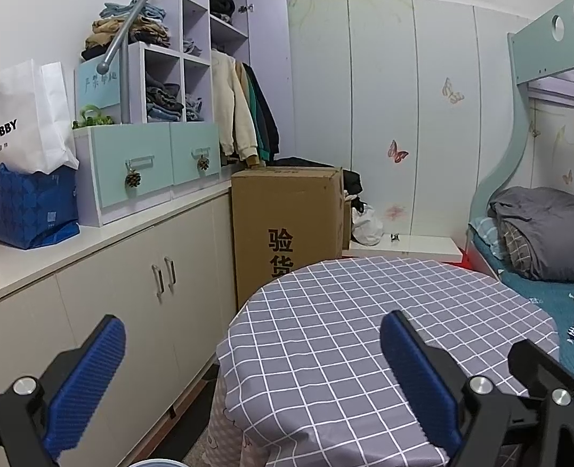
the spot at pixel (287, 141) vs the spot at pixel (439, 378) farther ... spot at pixel (287, 141)
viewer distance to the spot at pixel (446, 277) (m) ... 0.67
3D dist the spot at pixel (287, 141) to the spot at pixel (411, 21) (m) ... 1.10
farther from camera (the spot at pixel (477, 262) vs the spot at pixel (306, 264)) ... spot at pixel (477, 262)
